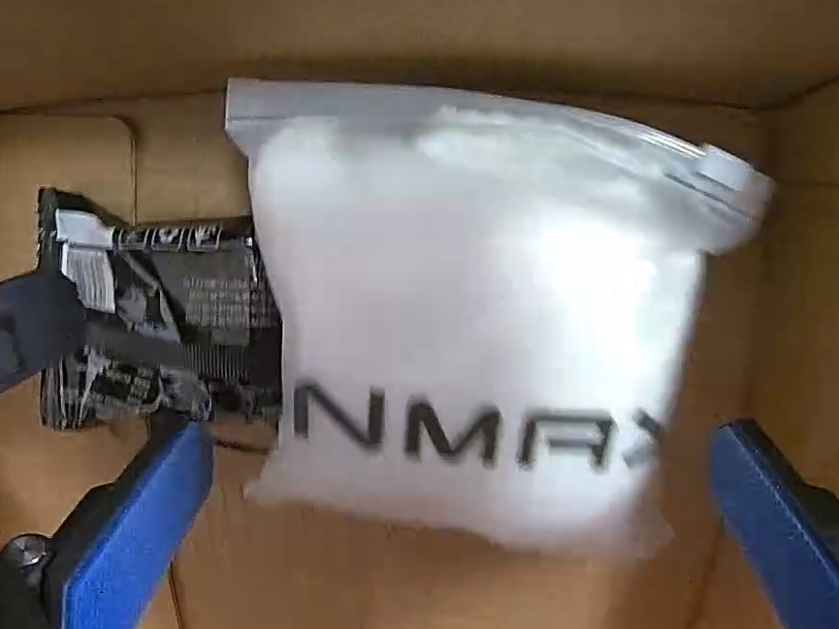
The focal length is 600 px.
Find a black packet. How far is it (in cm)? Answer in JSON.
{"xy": [184, 330], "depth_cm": 15.1}
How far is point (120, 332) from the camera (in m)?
0.15
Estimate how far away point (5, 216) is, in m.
0.18
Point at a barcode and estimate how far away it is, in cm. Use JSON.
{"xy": [87, 268], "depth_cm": 15.6}
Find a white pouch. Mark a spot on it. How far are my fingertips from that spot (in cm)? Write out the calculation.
Where the fingertips would meet: at (460, 414), depth ≈ 12.9 cm
White pouch: at (487, 272), depth ≈ 11.2 cm
Forward = object depth - fingertip depth = 11.2 - 12.9 = -1.7 cm
Right of the fingertips ≈ 0.5 cm
Down from the fingertips ≈ -3.2 cm
Straight-line distance = √(forward² + right² + down²) = √((-1.7)² + 0.5² + (-3.2)²) = 3.7 cm
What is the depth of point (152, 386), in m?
0.15
